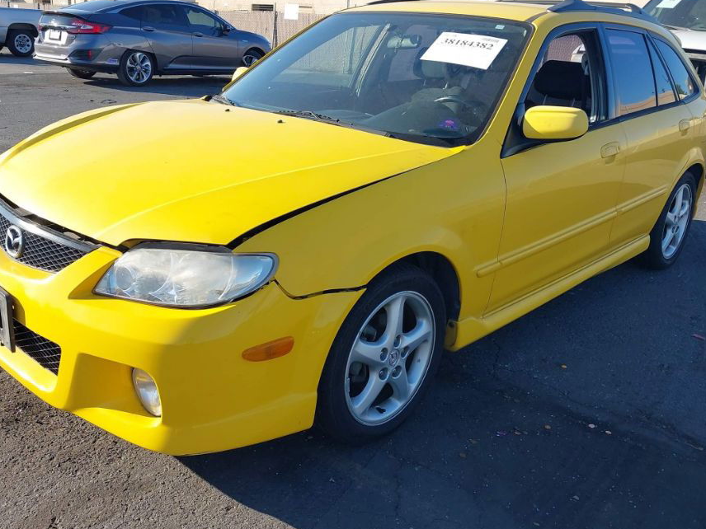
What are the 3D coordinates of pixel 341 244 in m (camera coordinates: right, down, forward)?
(-0.04, -0.07, 2.47)

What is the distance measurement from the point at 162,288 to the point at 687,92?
4.15 metres

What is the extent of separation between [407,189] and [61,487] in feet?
5.35

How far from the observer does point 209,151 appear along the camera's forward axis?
2918 millimetres

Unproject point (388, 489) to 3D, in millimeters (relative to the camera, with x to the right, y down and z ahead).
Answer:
(126, 816, 2662)

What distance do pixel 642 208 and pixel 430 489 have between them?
8.61ft

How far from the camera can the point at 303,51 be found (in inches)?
162

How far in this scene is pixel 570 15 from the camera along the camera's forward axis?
147 inches

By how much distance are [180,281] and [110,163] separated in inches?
31.3

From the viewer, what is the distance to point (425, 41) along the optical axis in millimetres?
3681

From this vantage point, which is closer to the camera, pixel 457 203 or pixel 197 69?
pixel 457 203

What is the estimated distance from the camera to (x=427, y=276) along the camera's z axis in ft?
9.44

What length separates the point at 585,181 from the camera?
3.69 meters

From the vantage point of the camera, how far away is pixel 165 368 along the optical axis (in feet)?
7.19

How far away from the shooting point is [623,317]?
443cm

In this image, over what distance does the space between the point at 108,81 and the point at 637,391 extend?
12529mm

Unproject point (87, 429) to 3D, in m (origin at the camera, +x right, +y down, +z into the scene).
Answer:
(-1.04, 0.65, 2.82)

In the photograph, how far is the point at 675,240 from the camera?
534cm

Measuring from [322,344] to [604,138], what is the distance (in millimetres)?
2204

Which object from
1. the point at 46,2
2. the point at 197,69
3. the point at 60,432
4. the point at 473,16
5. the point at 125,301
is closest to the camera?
the point at 125,301

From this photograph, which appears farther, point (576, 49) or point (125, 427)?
point (576, 49)

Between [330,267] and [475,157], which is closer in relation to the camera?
[330,267]

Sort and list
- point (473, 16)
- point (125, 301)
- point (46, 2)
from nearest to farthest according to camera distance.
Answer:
1. point (125, 301)
2. point (473, 16)
3. point (46, 2)
